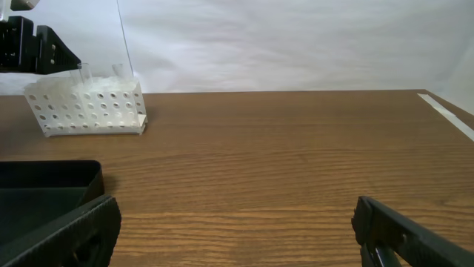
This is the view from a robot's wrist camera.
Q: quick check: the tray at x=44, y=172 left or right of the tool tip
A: left
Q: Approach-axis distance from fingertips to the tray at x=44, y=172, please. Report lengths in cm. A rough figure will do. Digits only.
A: 15
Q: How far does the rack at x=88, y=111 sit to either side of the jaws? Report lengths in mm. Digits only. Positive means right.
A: -283
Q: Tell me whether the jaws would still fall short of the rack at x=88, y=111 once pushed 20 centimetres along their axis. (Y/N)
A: Y
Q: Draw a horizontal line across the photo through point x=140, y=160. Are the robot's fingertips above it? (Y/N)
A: N
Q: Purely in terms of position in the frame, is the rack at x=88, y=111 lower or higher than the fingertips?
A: higher
